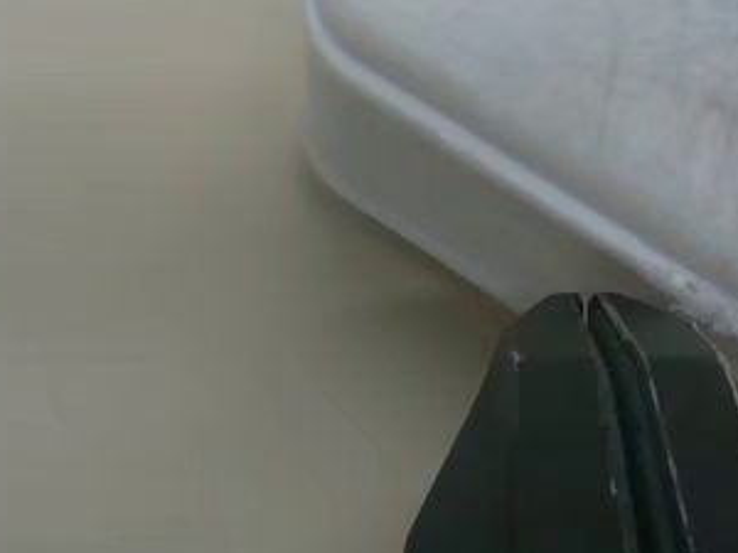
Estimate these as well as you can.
Prompt: What is the depth value of pixel 480,163?
Response: 3.9 inches.

Prompt: From where the camera sits, does pixel 690,372 lie nearer than pixel 476,82?
Response: Yes

Prompt: Roughly how far is pixel 476,82 from pixel 662,448 in the actual scene?
Response: approx 1.9 inches

Prompt: How much further from the lens than pixel 630,448 is pixel 618,15?
Response: By about 1.5 inches.

Prompt: What is the depth value of pixel 662,448?
Response: The camera is 2.5 inches from pixel 662,448.

Prompt: Give me the range from the camera to pixel 569,62.
Response: Maybe 3.9 inches.

